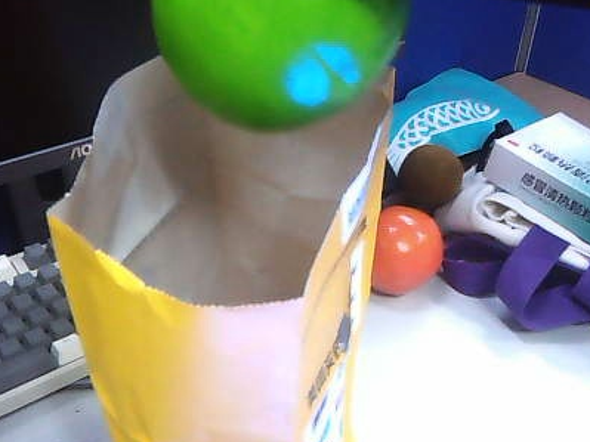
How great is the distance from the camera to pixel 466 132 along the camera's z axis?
2.368 ft

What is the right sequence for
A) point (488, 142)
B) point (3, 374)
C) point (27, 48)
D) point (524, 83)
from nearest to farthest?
point (27, 48) < point (3, 374) < point (488, 142) < point (524, 83)

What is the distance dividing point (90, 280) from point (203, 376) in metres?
0.045

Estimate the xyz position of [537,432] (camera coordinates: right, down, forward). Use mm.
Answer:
(174, 152, 476)

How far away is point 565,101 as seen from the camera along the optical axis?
34.60 inches

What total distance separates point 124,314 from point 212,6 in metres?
0.095

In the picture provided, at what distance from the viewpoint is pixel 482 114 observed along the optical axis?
747 mm

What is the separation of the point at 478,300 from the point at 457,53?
1.298 ft

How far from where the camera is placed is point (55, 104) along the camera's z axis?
0.434 metres

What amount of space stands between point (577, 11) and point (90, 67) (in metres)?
0.655

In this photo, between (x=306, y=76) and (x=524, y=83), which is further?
(x=524, y=83)

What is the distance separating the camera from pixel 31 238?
0.580 metres

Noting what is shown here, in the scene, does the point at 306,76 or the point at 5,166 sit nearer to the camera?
the point at 306,76

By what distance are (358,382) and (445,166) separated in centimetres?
22.6

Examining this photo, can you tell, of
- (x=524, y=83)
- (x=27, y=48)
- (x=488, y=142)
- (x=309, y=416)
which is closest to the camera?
(x=309, y=416)

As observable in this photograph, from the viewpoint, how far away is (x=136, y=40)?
45.0 cm

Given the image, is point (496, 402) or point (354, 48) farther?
point (496, 402)

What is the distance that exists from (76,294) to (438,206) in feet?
1.540

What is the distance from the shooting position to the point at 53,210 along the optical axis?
0.699 ft

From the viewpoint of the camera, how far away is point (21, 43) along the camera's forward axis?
404 mm

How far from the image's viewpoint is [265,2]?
0.661 feet

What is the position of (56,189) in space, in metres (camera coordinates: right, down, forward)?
(-0.202, -0.026, 0.573)

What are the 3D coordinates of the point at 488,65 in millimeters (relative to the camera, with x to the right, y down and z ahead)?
(257, -205, 915)
